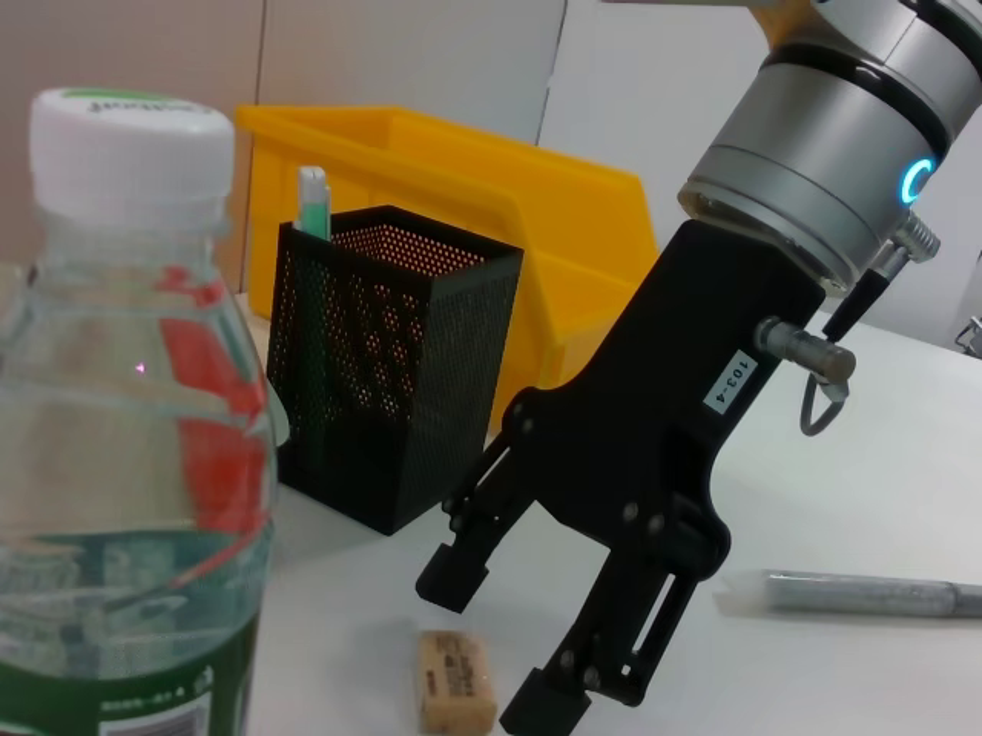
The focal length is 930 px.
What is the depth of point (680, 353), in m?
0.244
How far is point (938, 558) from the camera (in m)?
0.439
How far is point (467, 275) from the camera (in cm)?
34.9
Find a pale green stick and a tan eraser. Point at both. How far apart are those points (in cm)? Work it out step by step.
Pale green stick: at (310, 201), depth ≈ 35.1 cm
Tan eraser: at (458, 678), depth ≈ 28.8 cm
Gap in the image plane ≈ 16.8 cm
Depth gap = 35.1 − 28.8 = 6.3 cm
Straight-line distance = √(gap in the image plane² + depth gap²) = √(16.8² + 6.3²) = 17.9 cm
